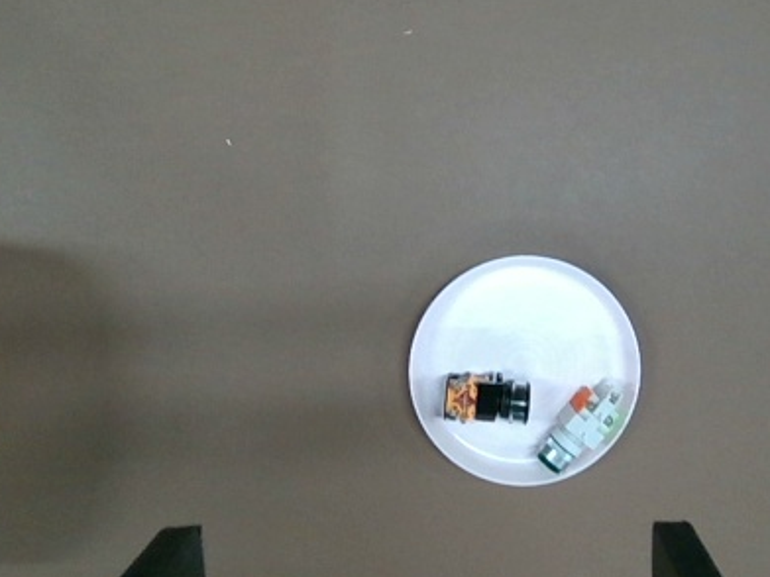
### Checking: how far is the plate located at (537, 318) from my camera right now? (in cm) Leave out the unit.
61.6

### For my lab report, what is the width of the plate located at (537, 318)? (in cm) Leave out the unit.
18.5

